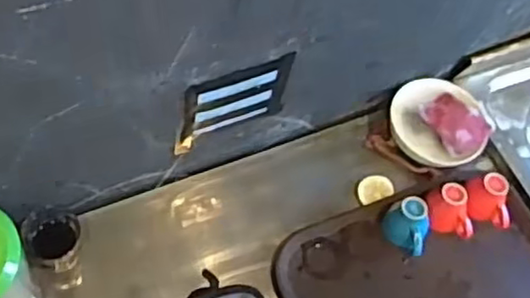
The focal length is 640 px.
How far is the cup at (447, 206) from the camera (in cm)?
91.7
